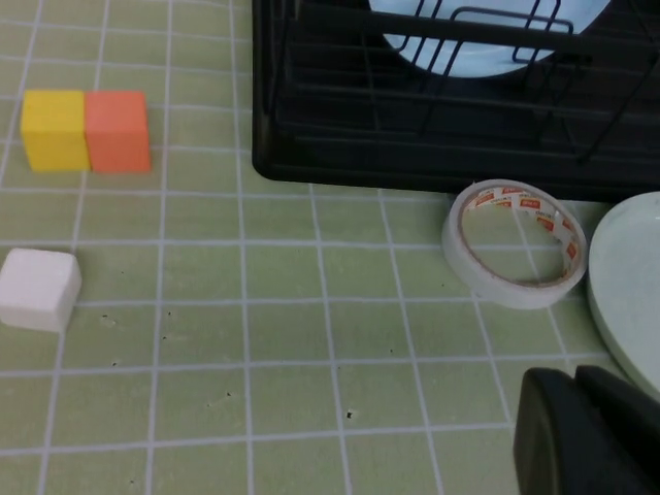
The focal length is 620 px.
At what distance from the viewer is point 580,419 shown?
0.298 feet

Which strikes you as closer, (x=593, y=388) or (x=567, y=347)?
(x=593, y=388)

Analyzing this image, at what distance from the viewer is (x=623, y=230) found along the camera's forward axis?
458 mm

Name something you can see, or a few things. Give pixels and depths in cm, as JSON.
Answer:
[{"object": "white cube", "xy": [37, 289], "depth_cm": 33.1}]

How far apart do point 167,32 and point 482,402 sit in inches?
15.21

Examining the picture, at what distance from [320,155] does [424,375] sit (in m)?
0.166

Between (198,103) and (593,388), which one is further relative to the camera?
(198,103)

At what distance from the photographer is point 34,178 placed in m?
0.409

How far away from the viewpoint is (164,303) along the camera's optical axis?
0.369m

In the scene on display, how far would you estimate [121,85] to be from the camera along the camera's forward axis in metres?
0.476

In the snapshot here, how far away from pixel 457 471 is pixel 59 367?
8.70 inches

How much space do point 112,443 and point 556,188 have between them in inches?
13.75

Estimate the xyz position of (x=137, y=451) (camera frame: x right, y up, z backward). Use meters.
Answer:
(-0.096, -0.099, -0.317)

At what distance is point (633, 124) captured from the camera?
509 mm

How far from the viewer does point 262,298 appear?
382 mm

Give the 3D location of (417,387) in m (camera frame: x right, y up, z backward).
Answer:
(0.053, -0.076, -0.363)

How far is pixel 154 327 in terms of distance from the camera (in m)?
0.359

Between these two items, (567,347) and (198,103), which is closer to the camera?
(567,347)
